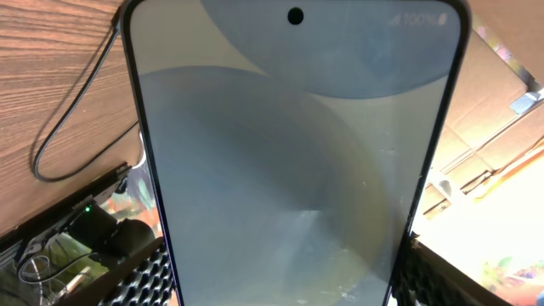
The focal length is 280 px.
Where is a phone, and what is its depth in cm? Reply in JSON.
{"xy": [293, 89], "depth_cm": 6.7}
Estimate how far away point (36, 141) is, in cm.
29.9
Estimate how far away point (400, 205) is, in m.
0.079
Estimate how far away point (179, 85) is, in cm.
6.7
